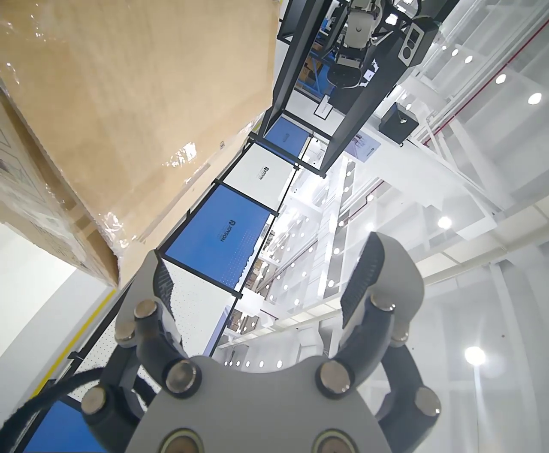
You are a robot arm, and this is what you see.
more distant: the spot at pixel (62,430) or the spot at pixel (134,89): The spot at pixel (62,430).
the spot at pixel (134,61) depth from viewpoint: 10.3 centimeters.
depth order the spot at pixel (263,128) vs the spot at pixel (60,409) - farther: The spot at pixel (60,409).
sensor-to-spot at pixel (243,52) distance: 19.3 centimeters.
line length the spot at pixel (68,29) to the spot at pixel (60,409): 253.7 centimeters.
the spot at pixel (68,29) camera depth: 6.9 centimeters.
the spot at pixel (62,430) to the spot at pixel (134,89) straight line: 253.5 centimeters.
